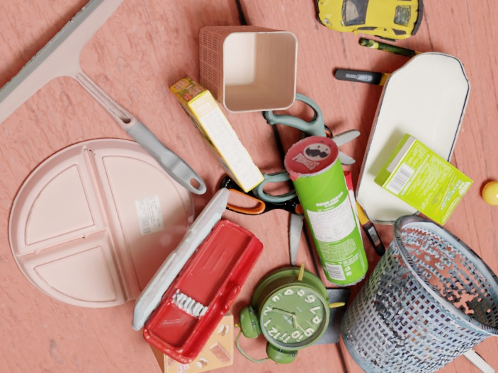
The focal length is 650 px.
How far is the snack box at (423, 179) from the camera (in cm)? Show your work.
Edges: (389, 156), (458, 203)
Real size across the line of sight ≈ 12.4 cm
Size in the image = √((458 - 389)² + (203 - 156)²) = 83 px
Distance from the camera = focal length · real size / size in the image = 650 · 12.4 / 83 = 97.1 cm
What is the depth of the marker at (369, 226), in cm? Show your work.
Edges: (356, 204), (383, 255)
Real size across the line of sight ≈ 8.8 cm
Size in the image = √((383 - 356)² + (255 - 204)²) = 58 px
Distance from the camera = focal length · real size / size in the image = 650 · 8.8 / 58 = 98.6 cm
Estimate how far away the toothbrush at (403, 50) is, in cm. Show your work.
Edges: (360, 37), (440, 54)
Real size across the line of sight ≈ 11.8 cm
Size in the image = √((440 - 360)² + (54 - 37)²) = 82 px
Distance from the camera = focal length · real size / size in the image = 650 · 11.8 / 82 = 93.5 cm
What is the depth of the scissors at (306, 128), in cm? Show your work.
Edges: (266, 181), (358, 131)
Real size across the line of sight ≈ 14.0 cm
Size in the image = √((358 - 266)² + (181 - 131)²) = 105 px
Distance from the camera = focal length · real size / size in the image = 650 · 14.0 / 105 = 86.7 cm
